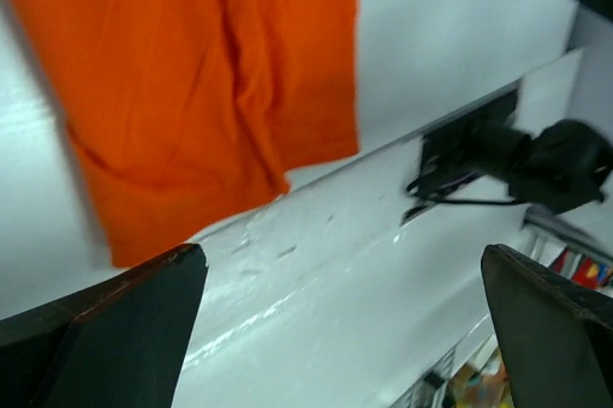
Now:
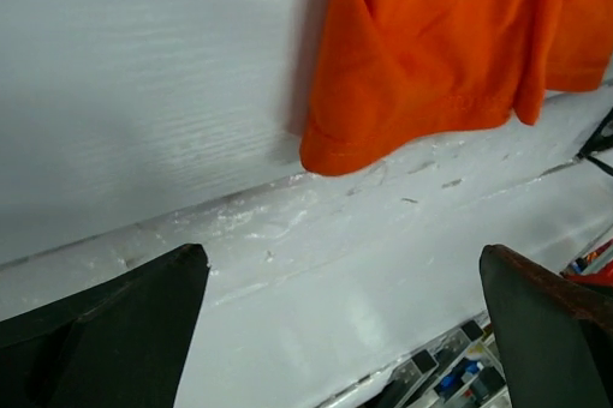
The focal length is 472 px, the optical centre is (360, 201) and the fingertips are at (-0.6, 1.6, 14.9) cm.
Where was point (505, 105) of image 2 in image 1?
[265, 186]
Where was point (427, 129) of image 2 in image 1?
[214, 217]
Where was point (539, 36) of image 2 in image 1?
[257, 142]
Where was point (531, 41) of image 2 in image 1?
[255, 145]
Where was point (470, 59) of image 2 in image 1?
[220, 166]
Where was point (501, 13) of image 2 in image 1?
[225, 134]
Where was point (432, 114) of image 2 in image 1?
[212, 207]
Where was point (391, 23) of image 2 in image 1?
[130, 165]
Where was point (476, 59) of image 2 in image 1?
[226, 165]
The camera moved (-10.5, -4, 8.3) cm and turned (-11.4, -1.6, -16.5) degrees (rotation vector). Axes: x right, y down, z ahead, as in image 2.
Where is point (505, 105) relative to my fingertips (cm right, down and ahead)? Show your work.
Same point in image 1: (265, 186)
Lens distortion: small
Corrected for the turn = (265, 186) rotated by (11.4, 1.6, 16.5) degrees = (298, 66)
Parallax in x = 298 - 505 = -207 px
Pixels from centre = 298 - 360 = -62 px
Depth = (focal length · move right - pixels from centre · move ahead) / parallax = (472 · (-10.5) - (-62) · 8.3) / (-207) = (-4956 - (-514.6)) / (-207) = -4441.4 / (-207) = 21.5 cm
Right of the camera = (x - centre x) · depth / focal length = (505 - 360) · 21.5 / 472 = 6.6 cm
Down from the camera = (y - centre y) · depth / focal length = (105 - 201) · 21.5 / 472 = -4.4 cm
From the fingertips = (right, down, depth) - fingertips = (6.6, -4.4, 21.5) - (-0.6, 1.6, 14.9) = (7.2, -6.0, 6.6) cm
Is that point where the fingertips would close? no
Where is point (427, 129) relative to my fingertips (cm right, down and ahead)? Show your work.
Same point in image 1: (214, 217)
Lens distortion: small
Corrected for the turn = (214, 217) rotated by (11.4, 1.6, 16.5) degrees = (240, 83)
Parallax in x = 240 - 427 = -187 px
Pixels from centre = 240 - 360 = -120 px
Depth = (focal length · move right - pixels from centre · move ahead) / parallax = (472 · (-10.5) - (-120) · 8.3) / (-187) = (-4956 - (-996)) / (-187) = -3960 / (-187) = 21.2 cm
Right of the camera = (x - centre x) · depth / focal length = (427 - 360) · 21.2 / 472 = 3.0 cm
Down from the camera = (y - centre y) · depth / focal length = (129 - 201) · 21.2 / 472 = -3.2 cm
From the fingertips = (right, down, depth) - fingertips = (3.0, -3.2, 21.2) - (-0.6, 1.6, 14.9) = (3.6, -4.8, 6.3) cm
Is that point where the fingertips would close? no
